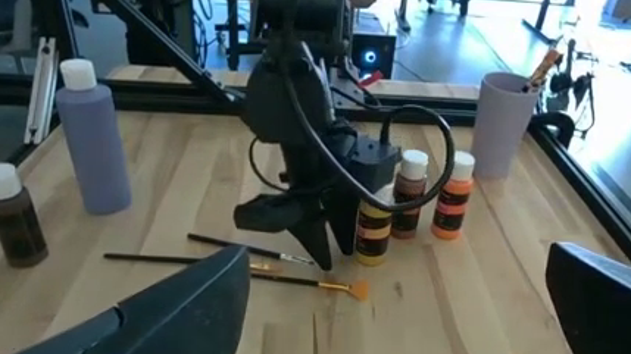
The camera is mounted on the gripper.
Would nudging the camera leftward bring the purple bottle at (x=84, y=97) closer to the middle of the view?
yes
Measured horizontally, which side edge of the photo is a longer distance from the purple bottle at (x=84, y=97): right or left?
right
